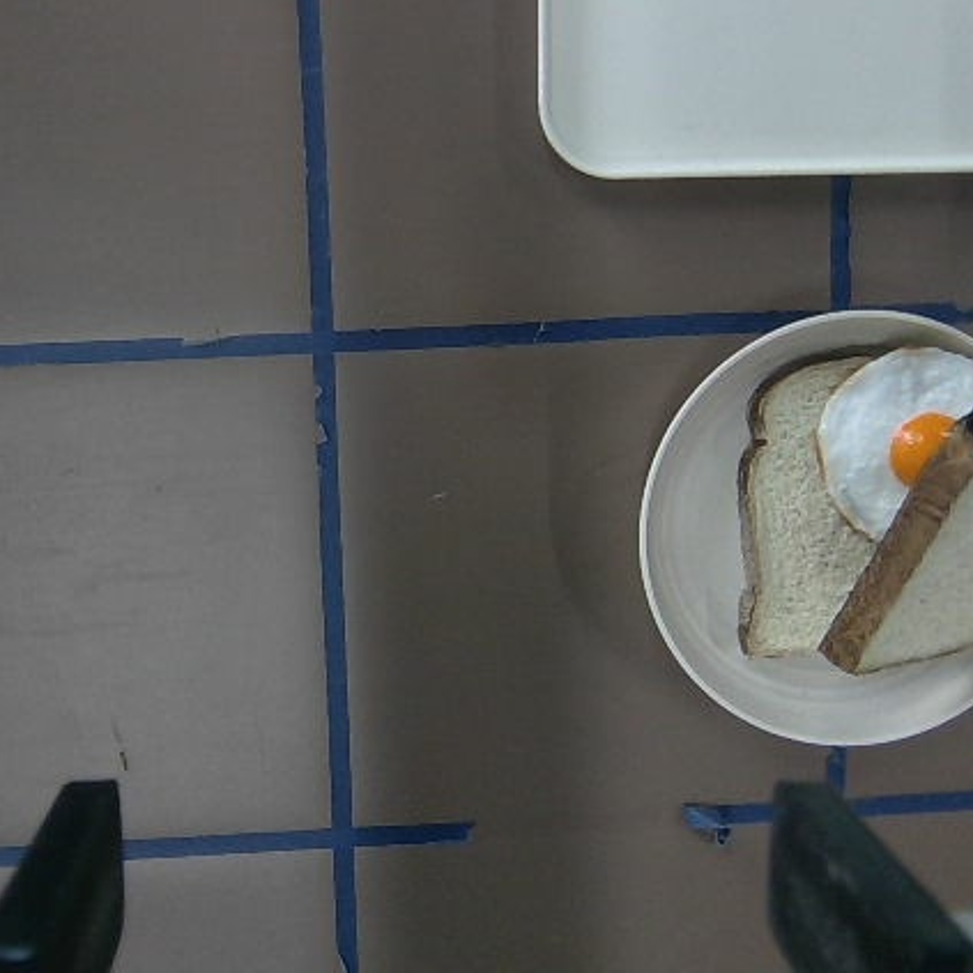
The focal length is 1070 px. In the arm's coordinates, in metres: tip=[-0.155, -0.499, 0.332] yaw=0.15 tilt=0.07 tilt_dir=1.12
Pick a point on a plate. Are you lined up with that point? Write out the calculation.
Plate: at (801, 698)
Going straight down, the gripper lands at: (361, 506)
Gap right in the image ≈ 0.204 m
Gap up in the image ≈ -0.096 m
Image right, in the arm's axes = (cos(yaw), sin(yaw)) = (cos(0.15), sin(0.15)) = (0.989, 0.149)
Image up, in the arm's axes = (-sin(yaw), cos(yaw)) = (-0.149, 0.989)
Move = gap right · image right + gap up · image up = 0.204 · (0.989, 0.149) + (-0.096) · (-0.149, 0.989) = (0.216, -0.065) m
Goal = tip + move = (-0.155, -0.499) + (0.216, -0.065) = (0.061, -0.564) m
Length of the move = √(0.216² + (-0.065)²) = 0.226 m
Lined up (within 0.02 m)? 0.226 ≥ 0.02, so no
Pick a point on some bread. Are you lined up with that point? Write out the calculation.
Bread: at (806, 557)
Going straight down, the gripper lands at: (361, 506)
Gap right in the image ≈ 0.201 m
Gap up in the image ≈ -0.027 m
Image right, in the arm's axes = (cos(yaw), sin(yaw)) = (cos(0.15), sin(0.15)) = (0.989, 0.149)
Image up, in the arm's axes = (-sin(yaw), cos(yaw)) = (-0.149, 0.989)
Move = gap right · image right + gap up · image up = 0.201 · (0.989, 0.149) + (-0.027) · (-0.149, 0.989) = (0.203, 0.003) m
Goal = tip + move = (-0.155, -0.499) + (0.203, 0.003) = (0.048, -0.496) m
Length of the move = √(0.203² + 0.003²) = 0.203 m
Lined up (within 0.02 m)? 0.203 ≥ 0.02, so no
